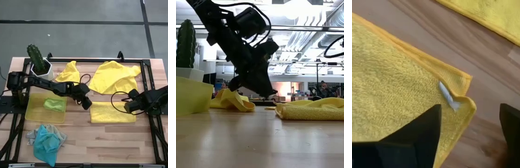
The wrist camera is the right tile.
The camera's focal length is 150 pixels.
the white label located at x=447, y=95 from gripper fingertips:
7 centimeters
